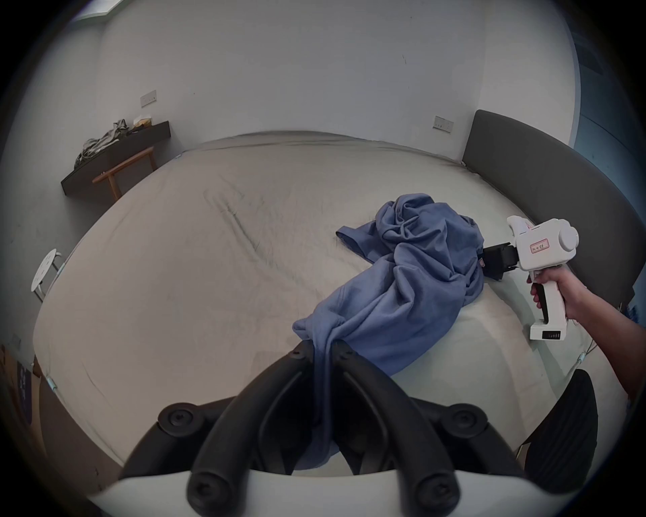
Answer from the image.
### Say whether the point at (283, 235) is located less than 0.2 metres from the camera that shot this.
No

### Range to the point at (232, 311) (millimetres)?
220 millimetres

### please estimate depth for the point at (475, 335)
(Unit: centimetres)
21 centimetres

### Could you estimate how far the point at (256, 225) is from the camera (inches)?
14 inches

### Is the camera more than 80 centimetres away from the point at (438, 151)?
Yes

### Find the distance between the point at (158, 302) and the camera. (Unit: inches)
8 inches

